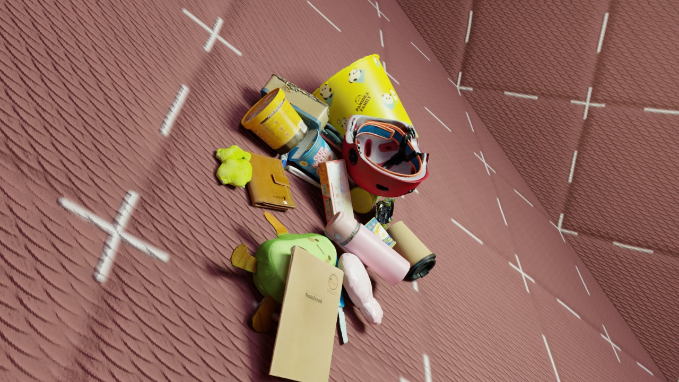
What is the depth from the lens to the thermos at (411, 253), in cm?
124.4
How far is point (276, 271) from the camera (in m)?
0.835
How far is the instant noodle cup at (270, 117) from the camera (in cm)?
110.7
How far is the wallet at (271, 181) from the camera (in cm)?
103.1
